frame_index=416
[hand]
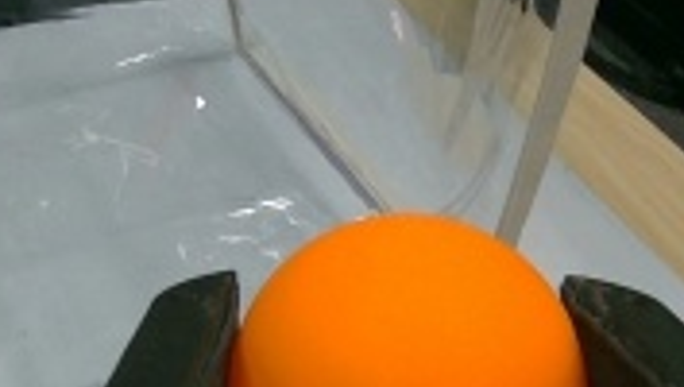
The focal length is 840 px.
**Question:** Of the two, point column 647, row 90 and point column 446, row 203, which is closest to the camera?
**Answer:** Point column 446, row 203.

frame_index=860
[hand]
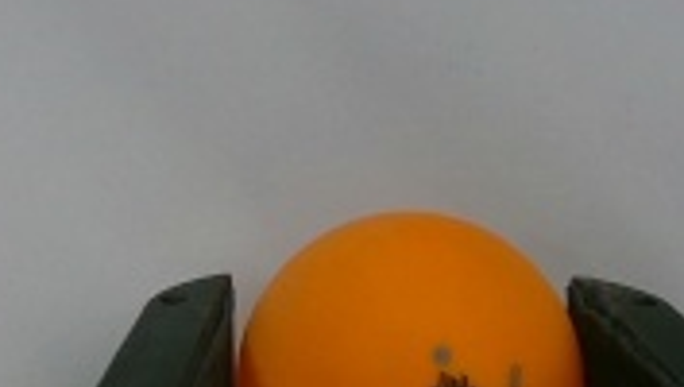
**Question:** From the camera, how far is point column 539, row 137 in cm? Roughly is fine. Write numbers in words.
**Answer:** Thirteen centimetres.

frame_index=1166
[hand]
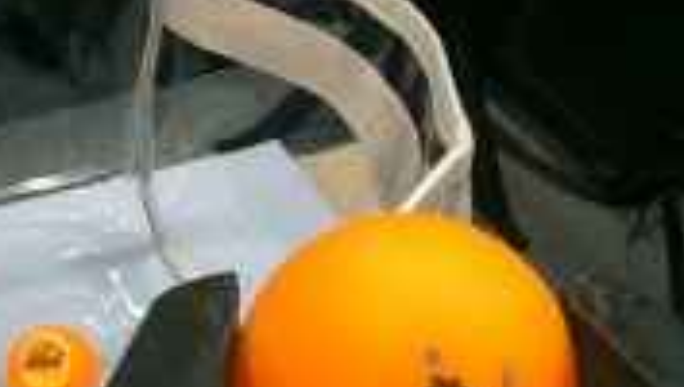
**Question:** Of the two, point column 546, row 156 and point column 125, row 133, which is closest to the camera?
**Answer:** Point column 125, row 133.

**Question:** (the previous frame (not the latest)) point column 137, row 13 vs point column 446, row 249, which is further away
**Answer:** Point column 137, row 13.

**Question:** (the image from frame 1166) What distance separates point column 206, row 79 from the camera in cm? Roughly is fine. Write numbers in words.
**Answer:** Thirty-nine centimetres.

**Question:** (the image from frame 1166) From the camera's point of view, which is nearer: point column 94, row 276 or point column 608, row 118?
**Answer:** Point column 94, row 276.

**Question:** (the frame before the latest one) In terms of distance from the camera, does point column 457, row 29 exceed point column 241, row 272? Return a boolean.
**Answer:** True

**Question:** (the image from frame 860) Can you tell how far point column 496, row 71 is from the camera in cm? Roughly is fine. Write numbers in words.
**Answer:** Fourteen centimetres.

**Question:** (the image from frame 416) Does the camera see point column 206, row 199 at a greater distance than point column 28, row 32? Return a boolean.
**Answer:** False

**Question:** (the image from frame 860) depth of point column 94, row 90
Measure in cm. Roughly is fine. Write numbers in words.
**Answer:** Thirteen centimetres.

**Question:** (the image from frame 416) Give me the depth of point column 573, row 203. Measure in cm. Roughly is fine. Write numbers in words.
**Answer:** Forty-one centimetres.

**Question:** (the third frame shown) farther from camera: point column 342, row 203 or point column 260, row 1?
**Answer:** Point column 342, row 203.

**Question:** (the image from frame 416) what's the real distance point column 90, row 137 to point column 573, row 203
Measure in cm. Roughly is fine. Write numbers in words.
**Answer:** Twenty-three centimetres.

